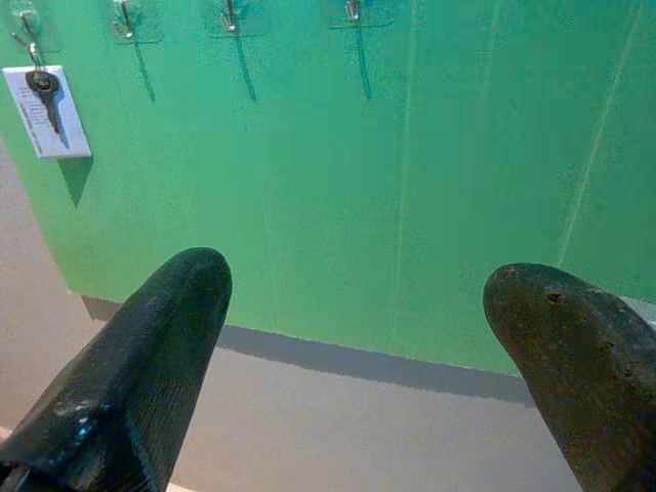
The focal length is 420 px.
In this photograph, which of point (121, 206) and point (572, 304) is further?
point (121, 206)

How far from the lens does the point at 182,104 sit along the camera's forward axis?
0.35m

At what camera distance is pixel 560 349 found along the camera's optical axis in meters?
0.08

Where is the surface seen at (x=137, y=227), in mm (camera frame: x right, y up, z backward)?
(-201, 13, -436)

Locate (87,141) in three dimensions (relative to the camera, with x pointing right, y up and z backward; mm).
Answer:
(-231, 93, -395)

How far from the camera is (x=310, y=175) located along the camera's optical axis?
0.35 m

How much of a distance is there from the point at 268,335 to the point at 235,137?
236mm

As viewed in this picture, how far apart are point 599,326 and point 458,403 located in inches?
16.61

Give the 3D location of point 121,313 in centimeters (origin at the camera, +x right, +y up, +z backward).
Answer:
(-3.5, -1.2, -6.9)

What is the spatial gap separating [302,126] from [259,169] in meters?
0.06

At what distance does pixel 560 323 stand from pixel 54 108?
0.44m

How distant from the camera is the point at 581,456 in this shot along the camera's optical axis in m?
0.07

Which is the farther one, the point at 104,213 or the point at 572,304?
the point at 104,213

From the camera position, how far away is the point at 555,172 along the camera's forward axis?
0.29 m

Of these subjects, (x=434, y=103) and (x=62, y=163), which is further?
(x=62, y=163)

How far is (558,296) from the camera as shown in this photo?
0.08 meters

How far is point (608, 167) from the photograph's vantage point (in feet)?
0.92

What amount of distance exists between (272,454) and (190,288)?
62.6 cm

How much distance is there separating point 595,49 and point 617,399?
26.2cm

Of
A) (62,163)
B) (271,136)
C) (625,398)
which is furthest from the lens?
(62,163)

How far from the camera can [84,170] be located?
0.42 meters

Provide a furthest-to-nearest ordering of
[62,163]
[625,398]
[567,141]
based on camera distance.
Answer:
[62,163]
[567,141]
[625,398]

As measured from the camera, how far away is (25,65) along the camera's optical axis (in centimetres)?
37.5
